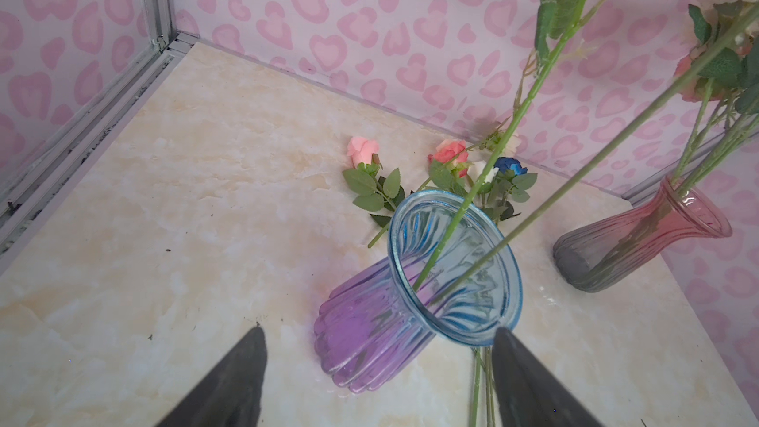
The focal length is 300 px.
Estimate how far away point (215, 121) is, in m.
0.46
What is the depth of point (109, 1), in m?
0.43
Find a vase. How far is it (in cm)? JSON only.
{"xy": [601, 251], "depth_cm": 49.7}
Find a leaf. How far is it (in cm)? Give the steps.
Location: (359, 181)
Endpoints: (343, 171), (374, 192)
Apparent span = √((374 − 343)² + (192 − 171)²) = 37 px
Actual span ≈ 5.8 cm
Depth = focal length × actual span / apparent span = 300 × 5.8 / 37 = 47.0 cm
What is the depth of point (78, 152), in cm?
37.9
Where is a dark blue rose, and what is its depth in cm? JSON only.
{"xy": [518, 170], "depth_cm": 60.0}
